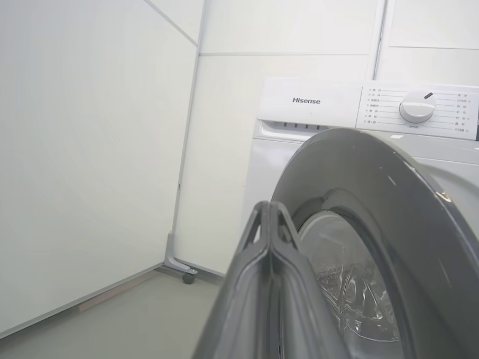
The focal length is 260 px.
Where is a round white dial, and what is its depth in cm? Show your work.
Location: (417, 106)
Opposite edges: (417, 91), (417, 122)
Span in the image = 122 - 91 = 31 px
Real span ≈ 4.8 cm
Depth = focal length * real span / span in the image = 260 * 4.8 / 31 = 40.3 cm
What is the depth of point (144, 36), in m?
0.762
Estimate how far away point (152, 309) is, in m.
0.836
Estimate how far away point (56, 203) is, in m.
0.650
